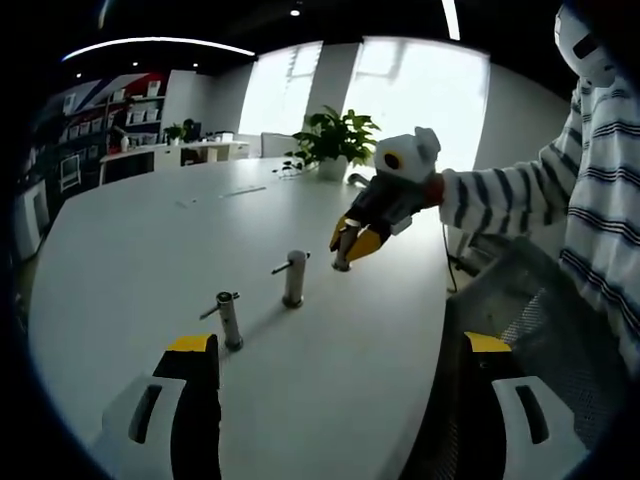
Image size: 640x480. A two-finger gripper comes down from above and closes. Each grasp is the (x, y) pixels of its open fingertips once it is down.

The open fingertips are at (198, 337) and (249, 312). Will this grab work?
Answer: Yes

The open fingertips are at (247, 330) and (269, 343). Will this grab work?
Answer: No

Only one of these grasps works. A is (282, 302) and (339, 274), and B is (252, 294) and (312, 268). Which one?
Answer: B

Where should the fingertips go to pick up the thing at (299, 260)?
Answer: [[272, 267], [316, 293]]

